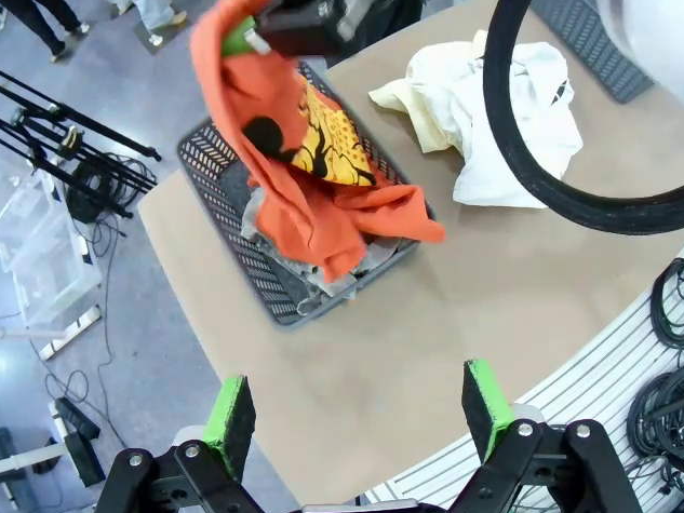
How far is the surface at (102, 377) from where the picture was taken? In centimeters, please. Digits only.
150.5
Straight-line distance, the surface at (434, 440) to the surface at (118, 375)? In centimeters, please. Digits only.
153.1
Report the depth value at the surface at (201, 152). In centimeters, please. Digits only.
53.1
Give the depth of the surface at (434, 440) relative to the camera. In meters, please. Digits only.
0.501
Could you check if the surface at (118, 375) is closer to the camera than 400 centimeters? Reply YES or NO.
YES
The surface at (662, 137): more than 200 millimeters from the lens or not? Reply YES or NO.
YES
